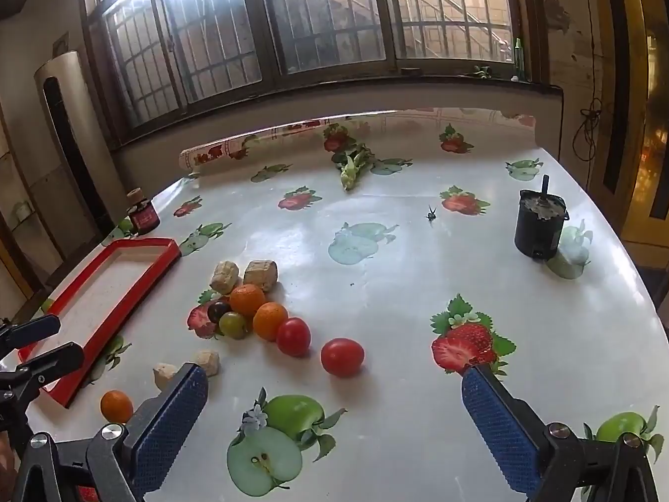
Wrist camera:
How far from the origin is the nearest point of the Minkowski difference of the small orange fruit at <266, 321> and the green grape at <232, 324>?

1.0 in

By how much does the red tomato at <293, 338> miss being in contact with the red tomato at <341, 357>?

0.9 in

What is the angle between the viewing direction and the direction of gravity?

55°

